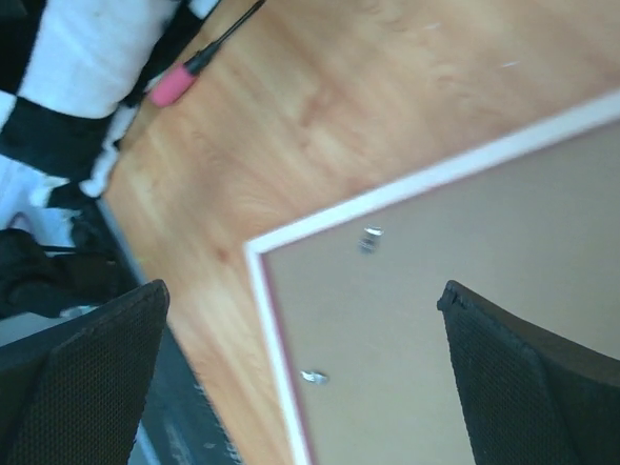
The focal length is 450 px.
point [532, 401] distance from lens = 3.3 in
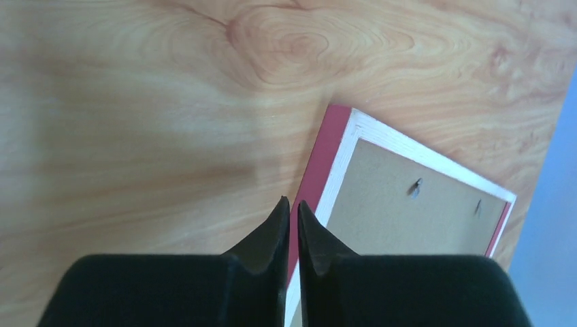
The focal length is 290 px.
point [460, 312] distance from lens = 1.2 in
